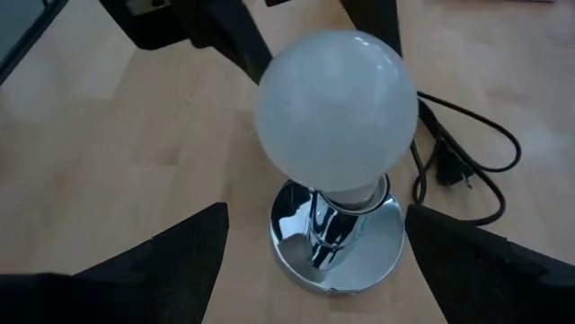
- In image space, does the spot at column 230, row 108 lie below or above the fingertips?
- In the picture, the spot at column 230, row 108 is above the fingertips.
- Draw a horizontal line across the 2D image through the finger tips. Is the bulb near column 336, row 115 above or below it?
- The bulb near column 336, row 115 appears above the finger tips in the 2D image.
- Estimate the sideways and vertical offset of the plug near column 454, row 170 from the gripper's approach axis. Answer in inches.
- To line the gripper up with the plug near column 454, row 170 in its own frame, it should move 4.9 inches to the right and 1.3 inches down.
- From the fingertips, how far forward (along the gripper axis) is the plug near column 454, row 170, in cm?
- That'd be 12.8 centimetres.
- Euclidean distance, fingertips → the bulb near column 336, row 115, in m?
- Roughly 0.039 metres.
